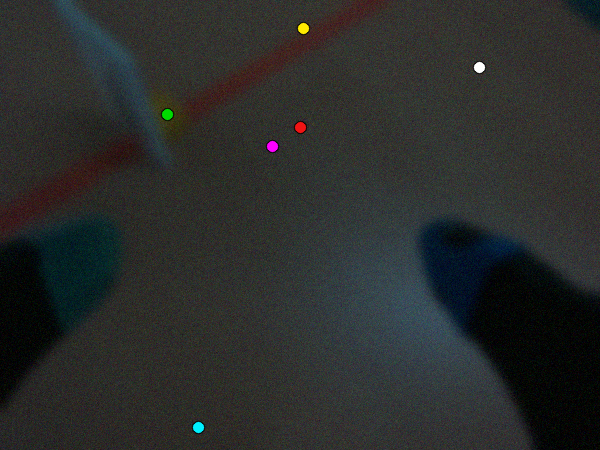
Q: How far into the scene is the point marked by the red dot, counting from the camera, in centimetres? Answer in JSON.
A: {"estimate_cm": 31.1}
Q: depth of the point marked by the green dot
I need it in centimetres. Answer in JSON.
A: {"estimate_cm": 28.1}
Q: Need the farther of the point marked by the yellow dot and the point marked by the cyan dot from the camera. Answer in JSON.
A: {"estimate": "point marked by the yellow dot"}
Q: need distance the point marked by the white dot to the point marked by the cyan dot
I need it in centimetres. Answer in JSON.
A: {"estimate_cm": 39.1}
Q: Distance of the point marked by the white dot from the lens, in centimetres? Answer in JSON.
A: {"estimate_cm": 35.4}
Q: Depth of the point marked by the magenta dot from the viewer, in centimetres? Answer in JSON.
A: {"estimate_cm": 30.3}
